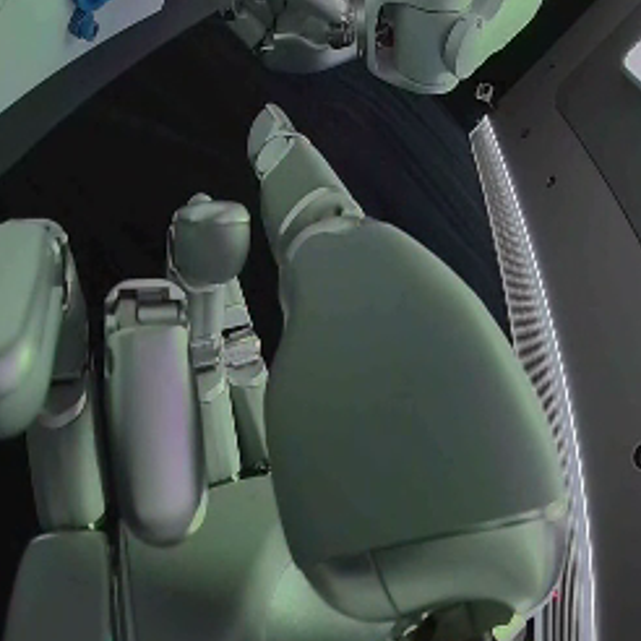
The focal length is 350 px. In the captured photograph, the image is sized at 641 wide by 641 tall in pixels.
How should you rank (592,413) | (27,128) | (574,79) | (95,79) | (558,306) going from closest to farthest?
(27,128) < (95,79) < (592,413) < (558,306) < (574,79)

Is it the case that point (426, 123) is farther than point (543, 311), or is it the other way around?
point (426, 123)

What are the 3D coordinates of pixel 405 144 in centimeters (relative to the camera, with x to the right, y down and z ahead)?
(45.7, -73.4, 173.2)

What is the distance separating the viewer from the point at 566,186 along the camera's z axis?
1655 millimetres

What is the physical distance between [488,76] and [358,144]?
177.3 cm

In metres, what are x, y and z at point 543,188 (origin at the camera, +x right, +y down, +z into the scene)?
(1.337, -0.588, 1.799)

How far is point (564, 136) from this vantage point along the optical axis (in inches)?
69.83

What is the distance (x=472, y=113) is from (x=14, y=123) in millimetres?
3013

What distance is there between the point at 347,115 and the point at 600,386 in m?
1.42

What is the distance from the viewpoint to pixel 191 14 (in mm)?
442

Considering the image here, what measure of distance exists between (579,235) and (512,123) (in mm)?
1136

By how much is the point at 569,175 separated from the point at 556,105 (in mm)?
592

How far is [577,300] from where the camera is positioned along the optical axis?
4.588ft

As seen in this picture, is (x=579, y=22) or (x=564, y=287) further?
(x=579, y=22)

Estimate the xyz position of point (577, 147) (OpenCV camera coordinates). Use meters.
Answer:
(1.532, -0.764, 1.659)

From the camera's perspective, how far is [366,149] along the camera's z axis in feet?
4.70

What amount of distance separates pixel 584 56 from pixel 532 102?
1.617ft

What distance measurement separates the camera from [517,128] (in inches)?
85.75

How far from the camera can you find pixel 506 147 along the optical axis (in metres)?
2.22

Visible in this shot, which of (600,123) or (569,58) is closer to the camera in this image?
(600,123)

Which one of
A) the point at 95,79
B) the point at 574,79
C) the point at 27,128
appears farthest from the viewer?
the point at 574,79

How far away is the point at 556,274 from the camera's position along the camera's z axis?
5.063 feet

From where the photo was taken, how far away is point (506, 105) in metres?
2.38
